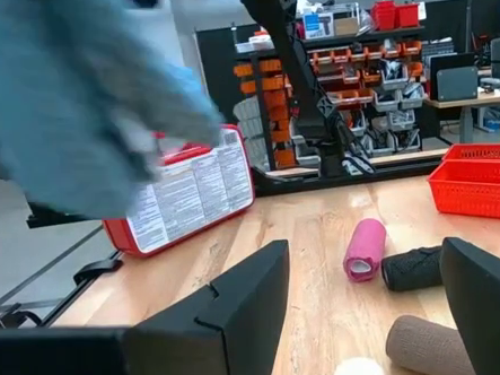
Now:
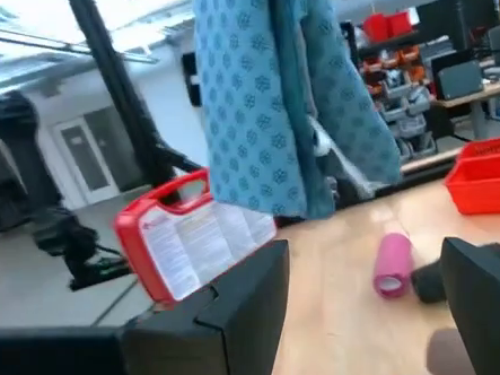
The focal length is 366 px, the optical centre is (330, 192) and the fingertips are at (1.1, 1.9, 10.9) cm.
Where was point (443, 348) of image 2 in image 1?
[406, 334]
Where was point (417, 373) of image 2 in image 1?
[376, 355]
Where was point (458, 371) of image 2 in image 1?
[420, 358]
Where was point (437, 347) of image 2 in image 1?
[400, 332]
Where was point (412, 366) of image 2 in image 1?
[373, 348]
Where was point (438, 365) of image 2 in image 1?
[398, 350]
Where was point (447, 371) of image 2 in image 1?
[407, 357]
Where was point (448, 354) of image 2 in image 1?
[411, 340]
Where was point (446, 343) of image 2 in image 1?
[410, 330]
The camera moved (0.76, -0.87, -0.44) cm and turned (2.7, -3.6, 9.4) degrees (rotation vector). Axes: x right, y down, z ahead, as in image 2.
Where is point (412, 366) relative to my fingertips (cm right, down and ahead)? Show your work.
Match in image 1: (373, 348)
Lens distortion: small, but there's too little parallax to triangulate reliably
Estimated depth ≈ 32.3 cm
Right of the camera = (x - centre x) * depth / focal length = (412 - 330) * 32.3 / 366 = 7.2 cm
Down from the camera = (y - centre y) * depth / focal length = (366 - 192) * 32.3 / 366 = 15.4 cm
From the fingertips = (right, down, depth) - fingertips = (7.2, 15.4, 32.3) - (1.1, 1.9, 10.9) = (6.1, 13.5, 21.4) cm
If I closed now, would that point be between the fingertips? no
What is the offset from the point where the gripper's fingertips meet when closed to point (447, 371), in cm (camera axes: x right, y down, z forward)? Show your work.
Match in image 1: (407, 357)
Lens distortion: small, but there's too little parallax to triangulate reliably
Estimated depth ≈ 28.6 cm
Right of the camera ≈ 9.3 cm
Down from the camera ≈ 14.0 cm
From the fingertips = (right, down, depth) - fingertips = (9.3, 14.0, 28.6) - (1.1, 1.9, 10.9) = (8.2, 12.1, 17.7) cm
If I closed now, would that point be between the fingertips? no
